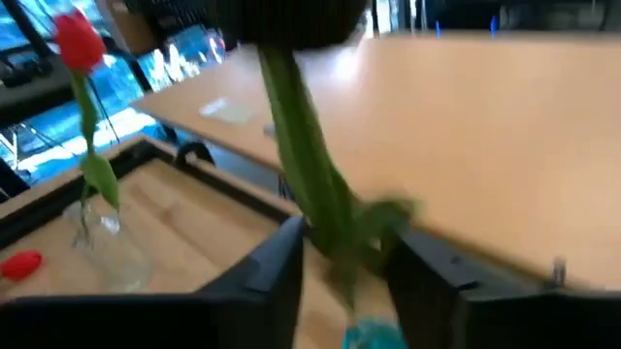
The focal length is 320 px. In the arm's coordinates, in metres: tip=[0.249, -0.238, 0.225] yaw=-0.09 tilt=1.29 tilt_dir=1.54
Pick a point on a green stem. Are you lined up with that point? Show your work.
Green stem: at (310, 184)
Where the gripper would land if lowered straight down: (346, 228)
Error right in the image ≈ -0.010 m
Error up in the image ≈ 0.006 m
Image right, in the arm's axes = (cos(yaw), sin(yaw)) = (cos(-0.09), sin(-0.09)) = (0.996, -0.090)
Image up, in the arm's axes = (-sin(yaw), cos(yaw)) = (0.090, 0.996)
Move = error right · image right + error up · image up = -0.010 · (0.996, -0.090) + 0.006 · (0.090, 0.996) = (-0.009, 0.007) m
Goal = tip + move = (0.249, -0.238) + (-0.009, 0.007) = (0.240, -0.231) m
Length of the move = √((-0.009)² + 0.007²) = 0.011 m
Lined up (within 0.02 m)? 0.011 < 0.02, so yes
